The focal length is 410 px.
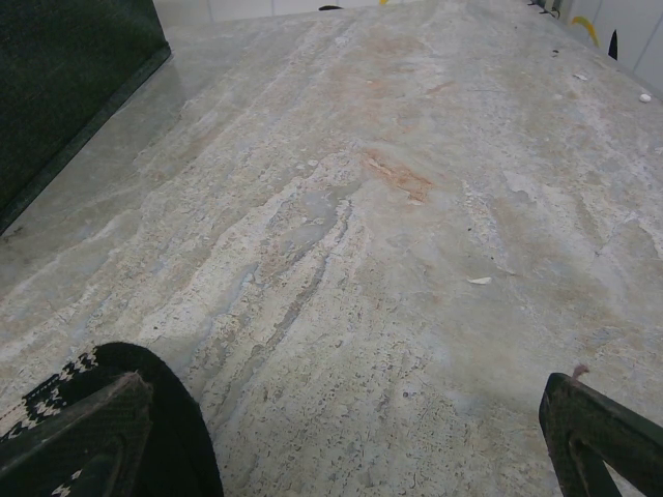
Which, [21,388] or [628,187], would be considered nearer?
[21,388]

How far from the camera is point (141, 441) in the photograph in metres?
0.092

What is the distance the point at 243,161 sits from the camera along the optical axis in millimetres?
240

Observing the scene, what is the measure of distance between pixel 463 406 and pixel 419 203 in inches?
4.08

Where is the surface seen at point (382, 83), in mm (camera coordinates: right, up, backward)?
(35, 124, -301)

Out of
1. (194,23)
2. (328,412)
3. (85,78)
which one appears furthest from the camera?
(194,23)

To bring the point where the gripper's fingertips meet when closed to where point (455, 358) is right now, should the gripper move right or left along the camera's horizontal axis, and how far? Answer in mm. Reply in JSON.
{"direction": "right", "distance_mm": 41}

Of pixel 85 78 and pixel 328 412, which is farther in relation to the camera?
pixel 85 78

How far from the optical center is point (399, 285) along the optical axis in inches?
6.69

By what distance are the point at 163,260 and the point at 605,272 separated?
0.194 metres

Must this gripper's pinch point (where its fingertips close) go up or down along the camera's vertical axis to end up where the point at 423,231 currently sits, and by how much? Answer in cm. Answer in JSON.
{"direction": "up", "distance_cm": 4.3}

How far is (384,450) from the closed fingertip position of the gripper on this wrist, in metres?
0.043

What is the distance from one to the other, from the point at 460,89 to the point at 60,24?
25.9 centimetres

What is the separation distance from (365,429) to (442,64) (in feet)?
0.942

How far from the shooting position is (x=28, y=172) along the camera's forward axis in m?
0.223

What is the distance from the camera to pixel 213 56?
35.8cm

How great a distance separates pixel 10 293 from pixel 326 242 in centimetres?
14.3

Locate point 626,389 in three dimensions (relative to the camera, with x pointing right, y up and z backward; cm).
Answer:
(9.7, -4.7, -13.4)

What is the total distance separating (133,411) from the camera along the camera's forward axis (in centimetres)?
8.9

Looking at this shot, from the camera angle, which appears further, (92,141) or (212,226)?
(92,141)

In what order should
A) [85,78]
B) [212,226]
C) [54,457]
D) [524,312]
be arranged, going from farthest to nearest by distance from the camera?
[85,78] → [212,226] → [524,312] → [54,457]

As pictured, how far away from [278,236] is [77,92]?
178 mm

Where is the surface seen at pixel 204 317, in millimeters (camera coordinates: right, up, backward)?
(-53, -28, -164)

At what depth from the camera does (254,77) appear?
321mm

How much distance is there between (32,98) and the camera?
8.77 inches

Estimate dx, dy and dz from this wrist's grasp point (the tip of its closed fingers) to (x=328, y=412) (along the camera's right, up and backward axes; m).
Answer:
(-0.004, -0.020, -0.040)

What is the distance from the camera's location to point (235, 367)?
0.486 feet
